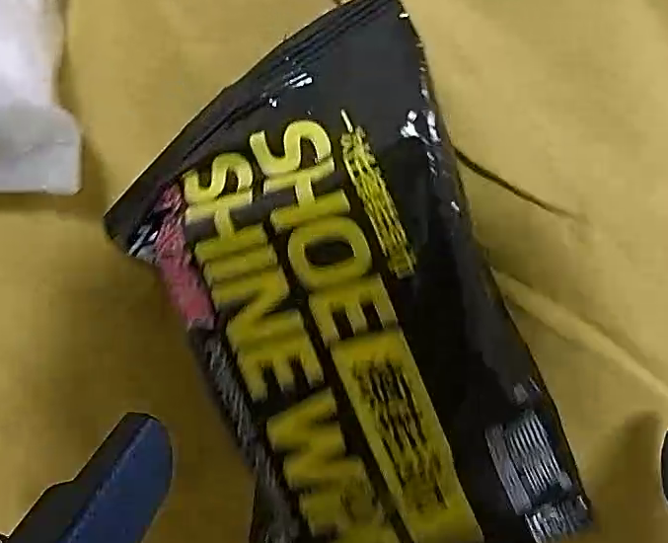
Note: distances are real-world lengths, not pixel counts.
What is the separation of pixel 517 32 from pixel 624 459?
0.340 feet

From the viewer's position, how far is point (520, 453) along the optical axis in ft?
0.388

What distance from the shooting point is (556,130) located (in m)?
0.124

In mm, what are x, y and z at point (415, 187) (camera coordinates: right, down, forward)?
(15, -16, 113)

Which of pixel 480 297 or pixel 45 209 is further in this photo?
pixel 45 209

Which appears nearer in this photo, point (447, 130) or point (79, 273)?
point (447, 130)

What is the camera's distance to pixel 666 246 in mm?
123

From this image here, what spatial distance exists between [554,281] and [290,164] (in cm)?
6.1

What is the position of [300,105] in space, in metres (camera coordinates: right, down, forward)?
(-0.007, -0.032, 0.114)

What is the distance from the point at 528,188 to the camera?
12.4 centimetres

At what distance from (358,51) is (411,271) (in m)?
0.044

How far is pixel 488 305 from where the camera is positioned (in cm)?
11.6

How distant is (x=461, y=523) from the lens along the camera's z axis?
0.395 feet

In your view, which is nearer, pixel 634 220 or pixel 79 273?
pixel 634 220

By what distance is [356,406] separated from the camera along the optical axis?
119mm

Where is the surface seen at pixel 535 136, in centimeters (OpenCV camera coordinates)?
(4.3, -2.9, 12.4)

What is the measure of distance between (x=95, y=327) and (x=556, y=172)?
0.382 ft

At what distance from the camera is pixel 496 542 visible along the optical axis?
12.1 centimetres

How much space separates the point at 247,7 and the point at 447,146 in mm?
59

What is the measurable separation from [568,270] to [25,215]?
0.135 meters

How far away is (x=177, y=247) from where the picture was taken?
120 mm
